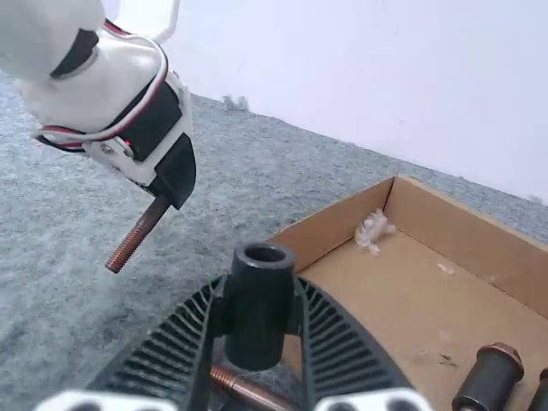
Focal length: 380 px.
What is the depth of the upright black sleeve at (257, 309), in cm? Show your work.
True span ≈ 3.9 cm
Edge pixels: (248, 370), (268, 243)
Apparent span = √((268 - 248)² + (370 - 243)²) = 129 px
Distance = focal length · true span / apparent span = 380 · 3.9 / 129 = 11.5 cm
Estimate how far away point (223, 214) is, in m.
0.285
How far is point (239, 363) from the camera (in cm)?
11.7
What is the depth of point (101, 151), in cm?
15.8
